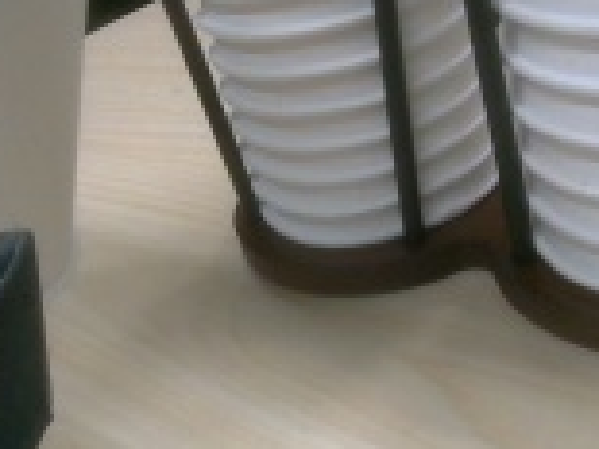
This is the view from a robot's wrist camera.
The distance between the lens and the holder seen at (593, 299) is 21.5 centimetres.
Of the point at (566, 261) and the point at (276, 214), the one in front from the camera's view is the point at (566, 261).
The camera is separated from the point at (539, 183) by 21.6 centimetres.
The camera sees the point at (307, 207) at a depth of 26.3 centimetres.
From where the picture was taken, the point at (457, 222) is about 25.8 centimetres away.
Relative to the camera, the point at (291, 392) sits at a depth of 23.5 centimetres.
